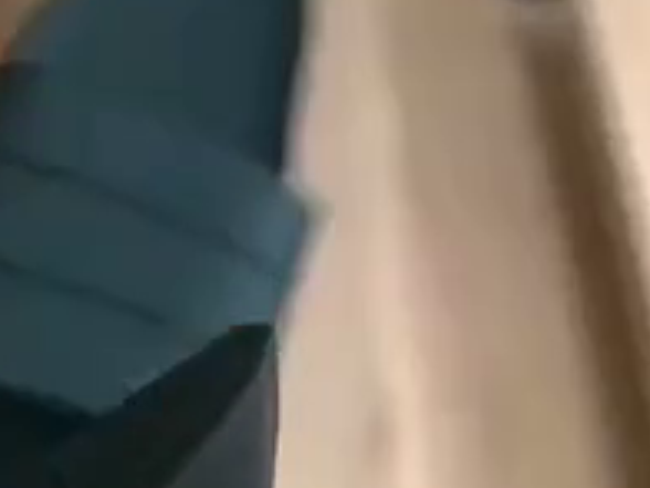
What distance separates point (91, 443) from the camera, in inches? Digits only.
3.2
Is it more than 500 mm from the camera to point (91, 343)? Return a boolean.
false
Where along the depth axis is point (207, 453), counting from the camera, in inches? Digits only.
3.1
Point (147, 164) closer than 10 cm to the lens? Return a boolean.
false
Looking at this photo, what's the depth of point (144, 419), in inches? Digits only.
3.3
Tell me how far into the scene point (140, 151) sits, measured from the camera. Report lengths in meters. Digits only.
0.241
